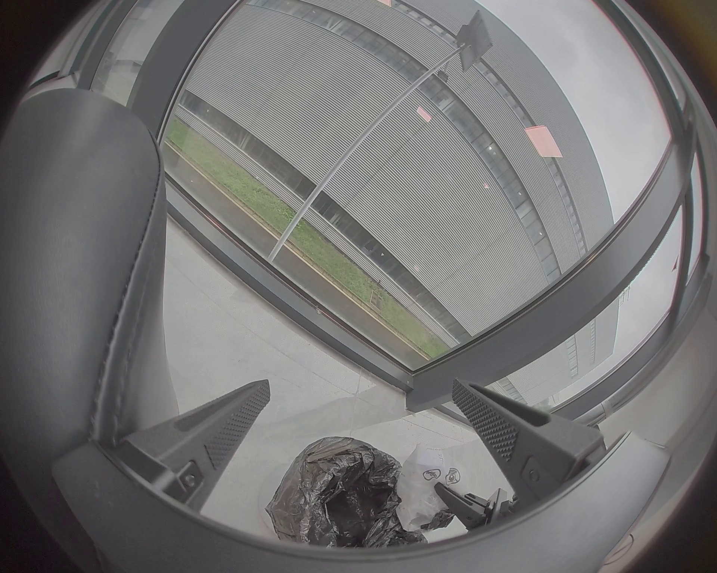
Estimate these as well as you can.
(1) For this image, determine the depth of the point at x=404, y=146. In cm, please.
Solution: 39.9
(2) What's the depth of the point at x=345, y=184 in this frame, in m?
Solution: 0.464
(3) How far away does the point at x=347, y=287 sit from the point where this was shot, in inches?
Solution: 24.7
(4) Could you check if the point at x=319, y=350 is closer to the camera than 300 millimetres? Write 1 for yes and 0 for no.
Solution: 0
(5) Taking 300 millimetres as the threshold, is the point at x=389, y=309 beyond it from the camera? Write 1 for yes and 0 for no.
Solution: 1
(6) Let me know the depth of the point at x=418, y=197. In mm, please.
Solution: 458
